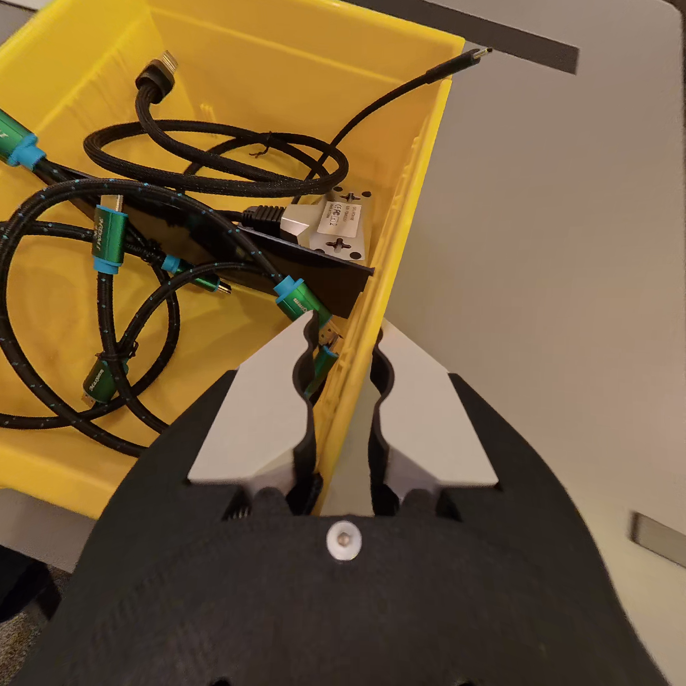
Question: For the log: distance between the silver switch box located at (330, 222) and the spot at pixel (683, 343)?
A: 10 centimeters
B: 51 centimeters
C: 29 centimeters
D: 17 centimeters
Answer: C

Question: For the log: distance between the spot at pixel (8, 205) and the black divider located at (326, 274)?
A: 8 centimeters
B: 16 centimeters
Answer: B

Question: For the log: distance between the spot at pixel (320, 491) and the spot at pixel (325, 587)?
A: 6 centimeters
B: 10 centimeters
Answer: A

Question: For the log: distance between the spot at pixel (257, 73) and the spot at pixel (36, 200)?
A: 16 centimeters
B: 10 centimeters
Answer: A

Question: How far is the black divider located at (326, 274) from me, looking through this camera?
A: 16 centimeters
B: 26 centimeters
C: 6 centimeters
D: 10 centimeters
Answer: A

